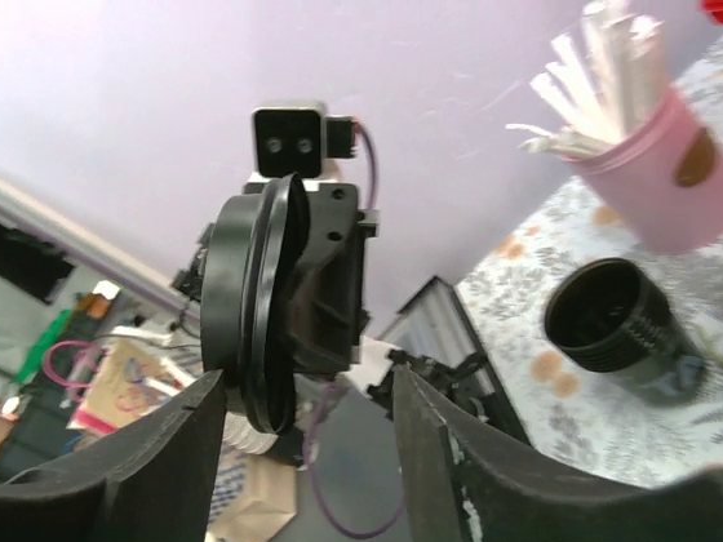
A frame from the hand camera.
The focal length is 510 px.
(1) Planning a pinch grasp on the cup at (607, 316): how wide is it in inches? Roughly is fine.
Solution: 3
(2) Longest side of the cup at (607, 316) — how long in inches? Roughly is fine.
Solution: 6
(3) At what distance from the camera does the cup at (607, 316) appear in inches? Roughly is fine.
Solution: 18
